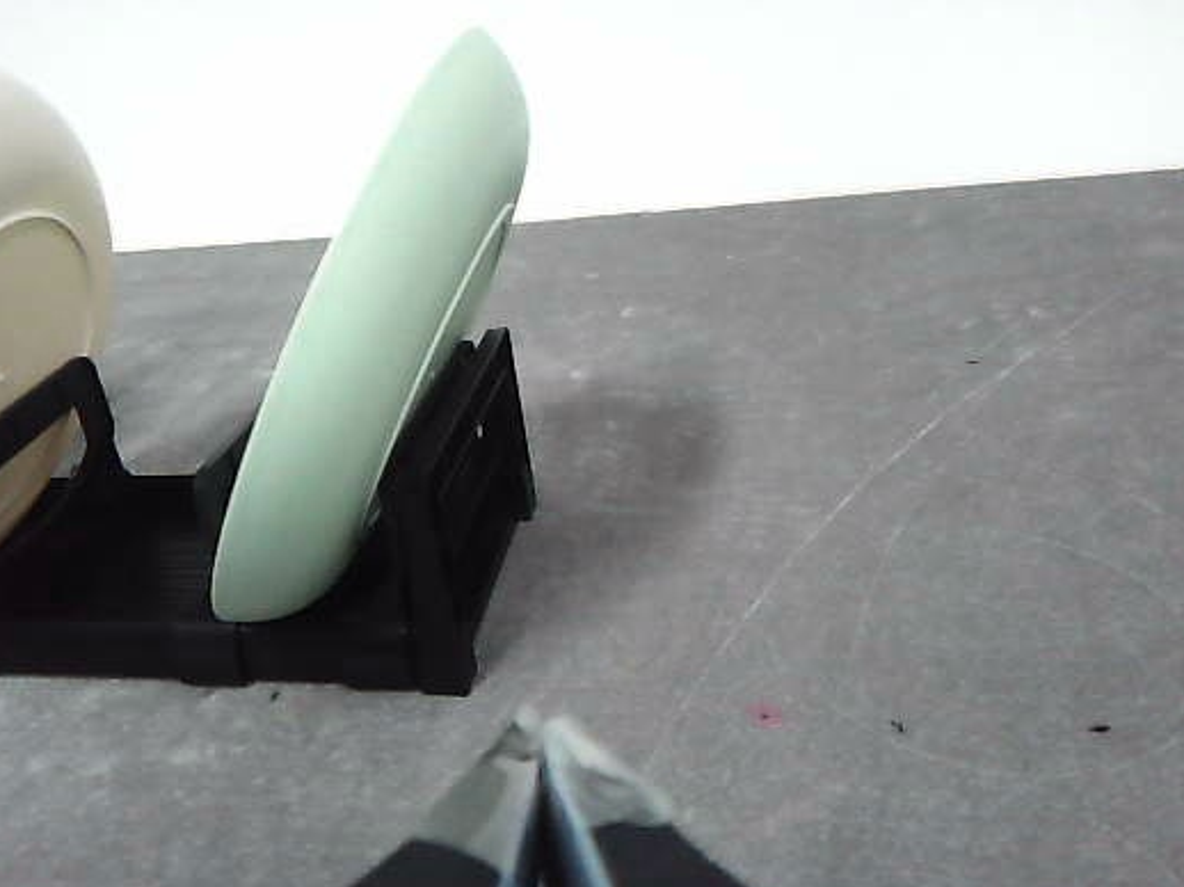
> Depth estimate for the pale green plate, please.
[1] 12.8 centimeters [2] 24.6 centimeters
2
